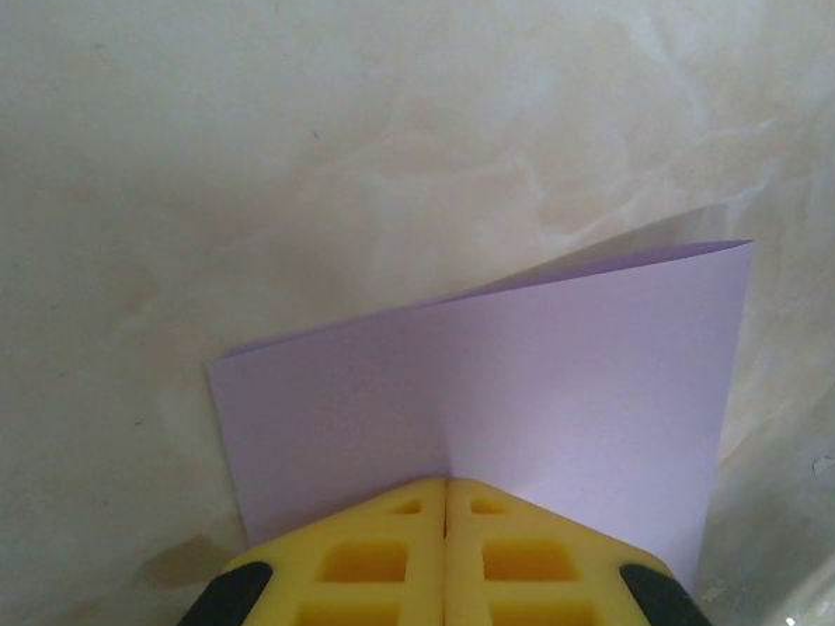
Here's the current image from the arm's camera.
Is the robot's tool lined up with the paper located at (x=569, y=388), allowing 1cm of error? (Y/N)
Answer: N
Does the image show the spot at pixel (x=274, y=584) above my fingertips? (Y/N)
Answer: N
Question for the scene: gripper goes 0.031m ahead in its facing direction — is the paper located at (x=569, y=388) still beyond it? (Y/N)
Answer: N
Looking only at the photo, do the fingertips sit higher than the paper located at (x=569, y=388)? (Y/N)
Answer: N
